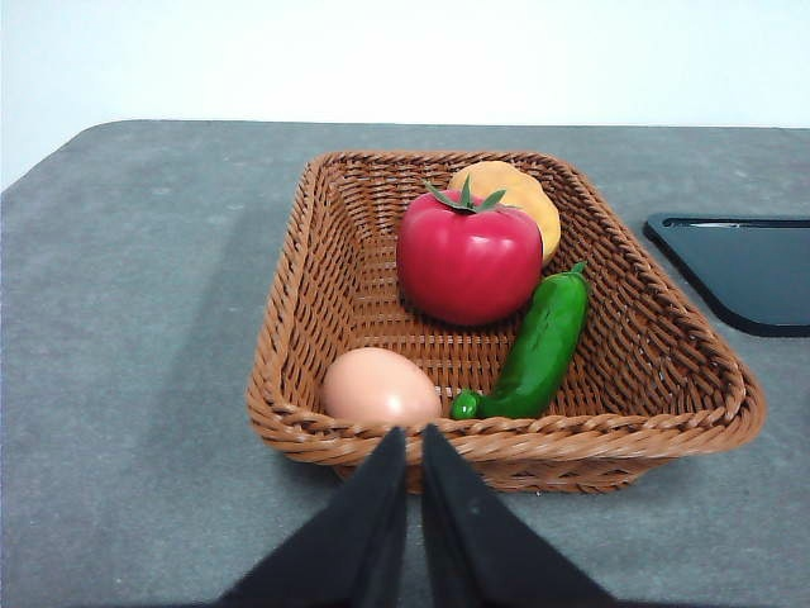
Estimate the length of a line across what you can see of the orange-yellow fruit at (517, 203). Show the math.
True size ~ 7.6 cm
Endpoints: (468, 166), (560, 236)
Size in the image = sqrt((560 - 468)**2 + (236 - 166)**2) = 116 px
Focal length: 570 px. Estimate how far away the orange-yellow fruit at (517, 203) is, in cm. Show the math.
Distance = focal length * true size / size in the image = 570 * 7.6 / 116 = 37.3 cm
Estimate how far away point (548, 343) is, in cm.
28.7
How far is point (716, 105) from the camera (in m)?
0.720
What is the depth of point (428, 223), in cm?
31.6
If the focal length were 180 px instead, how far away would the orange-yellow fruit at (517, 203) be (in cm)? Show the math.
Distance = focal length * true size / size in the image = 180 * 7.6 / 116 = 11.8 cm
